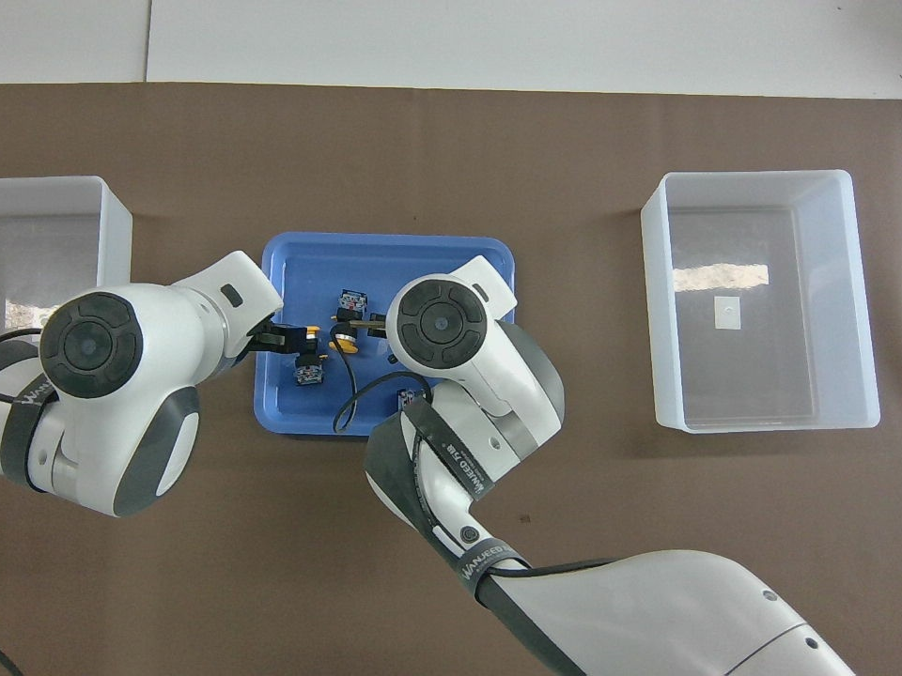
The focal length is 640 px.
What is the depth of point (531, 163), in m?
0.923
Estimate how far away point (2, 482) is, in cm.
84.4
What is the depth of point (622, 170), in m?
0.924
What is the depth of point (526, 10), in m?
0.959
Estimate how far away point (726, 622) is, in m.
0.366
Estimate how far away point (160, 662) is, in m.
0.818
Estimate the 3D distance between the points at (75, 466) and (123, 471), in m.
0.033
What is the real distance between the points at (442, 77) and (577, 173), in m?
0.240
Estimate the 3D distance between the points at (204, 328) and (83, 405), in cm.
11.6
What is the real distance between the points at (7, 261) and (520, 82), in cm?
76.7
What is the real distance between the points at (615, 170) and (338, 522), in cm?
62.6
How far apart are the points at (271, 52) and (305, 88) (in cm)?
7.8
